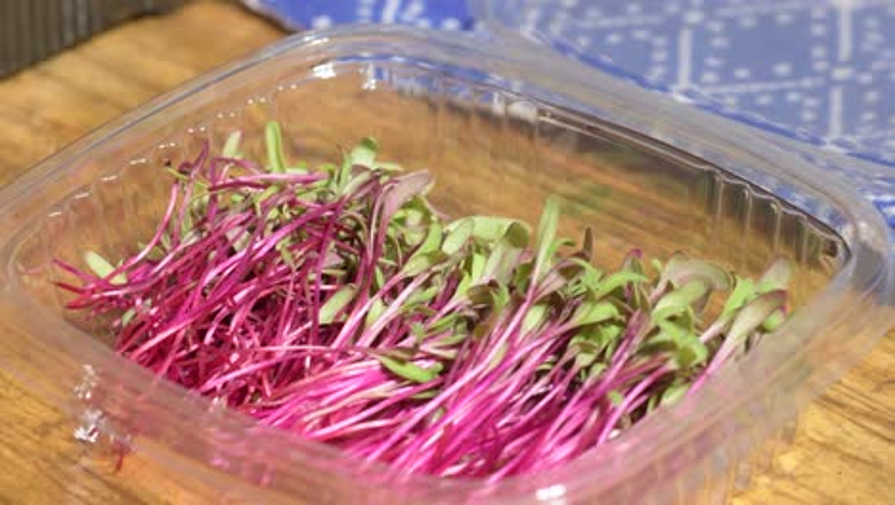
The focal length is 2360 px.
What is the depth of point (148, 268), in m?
0.447
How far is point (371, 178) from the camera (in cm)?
44.7
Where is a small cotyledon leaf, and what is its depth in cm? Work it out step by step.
Pixel: (545, 236)
Edge pixels: (540, 276), (551, 199)
Span in pixels = sqrt((551 - 540)**2 + (276 - 199)**2) = 78 px
Real span ~ 1.4 cm
Depth = focal length * real span / span in pixels = 2360 * 1.4 / 78 = 42.4 cm
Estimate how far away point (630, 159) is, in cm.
47.4
